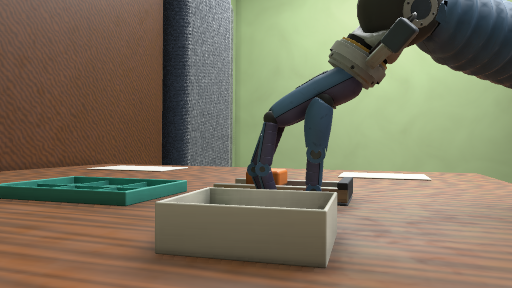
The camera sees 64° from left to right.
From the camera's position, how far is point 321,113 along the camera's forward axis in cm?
41.8

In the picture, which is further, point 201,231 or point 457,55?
point 457,55

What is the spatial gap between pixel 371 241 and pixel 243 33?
3.381 m

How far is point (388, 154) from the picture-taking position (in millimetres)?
3210

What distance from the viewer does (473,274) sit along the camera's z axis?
267mm

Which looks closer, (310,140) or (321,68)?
(310,140)

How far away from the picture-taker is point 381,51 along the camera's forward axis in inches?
14.71

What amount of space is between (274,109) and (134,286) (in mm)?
249

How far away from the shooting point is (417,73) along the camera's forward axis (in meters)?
3.149

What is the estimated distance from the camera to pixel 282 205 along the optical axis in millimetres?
393

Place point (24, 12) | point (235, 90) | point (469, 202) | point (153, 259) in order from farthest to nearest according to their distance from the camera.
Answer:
point (235, 90)
point (24, 12)
point (469, 202)
point (153, 259)

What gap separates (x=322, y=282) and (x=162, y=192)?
42.3cm

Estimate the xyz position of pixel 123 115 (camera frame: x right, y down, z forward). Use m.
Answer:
(-0.579, -0.124, 1.776)

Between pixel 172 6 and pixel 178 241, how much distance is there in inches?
78.68

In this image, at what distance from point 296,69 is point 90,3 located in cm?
210.1

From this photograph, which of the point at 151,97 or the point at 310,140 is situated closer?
the point at 310,140

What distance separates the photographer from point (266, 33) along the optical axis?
3.501 metres

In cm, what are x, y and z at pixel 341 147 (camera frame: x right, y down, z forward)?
(69.7, 2.9, 331.6)

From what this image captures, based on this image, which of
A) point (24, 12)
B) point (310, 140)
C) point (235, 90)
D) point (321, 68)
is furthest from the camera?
point (235, 90)

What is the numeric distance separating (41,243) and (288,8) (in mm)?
3372

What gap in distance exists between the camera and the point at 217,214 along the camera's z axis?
0.296 meters

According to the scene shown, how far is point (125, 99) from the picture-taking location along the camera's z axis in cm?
178.9

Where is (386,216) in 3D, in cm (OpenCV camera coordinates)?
(15.4, 8.6, 48.1)
